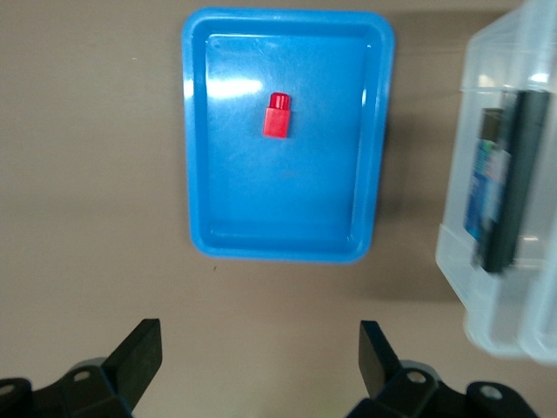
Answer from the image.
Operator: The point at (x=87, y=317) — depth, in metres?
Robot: Estimated at 0.577 m.
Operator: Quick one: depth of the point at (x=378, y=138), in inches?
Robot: Roughly 17.7 in.
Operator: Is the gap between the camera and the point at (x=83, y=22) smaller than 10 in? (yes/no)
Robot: No.
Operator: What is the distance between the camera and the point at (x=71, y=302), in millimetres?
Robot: About 569 mm from the camera.
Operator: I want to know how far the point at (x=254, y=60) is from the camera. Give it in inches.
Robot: About 17.7 in.
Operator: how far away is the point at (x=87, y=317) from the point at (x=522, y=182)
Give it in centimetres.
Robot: Just about 65.2 cm.
